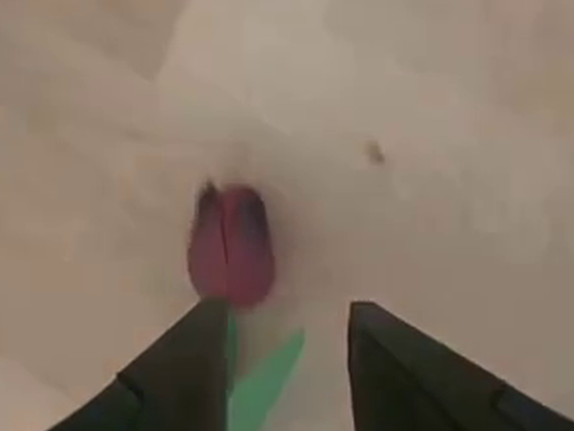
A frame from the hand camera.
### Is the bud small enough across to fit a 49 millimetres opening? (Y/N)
Y.

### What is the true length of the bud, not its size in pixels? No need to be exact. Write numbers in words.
Forty-eight millimetres.

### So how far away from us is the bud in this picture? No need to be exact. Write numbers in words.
Two hundred twenty-five millimetres.

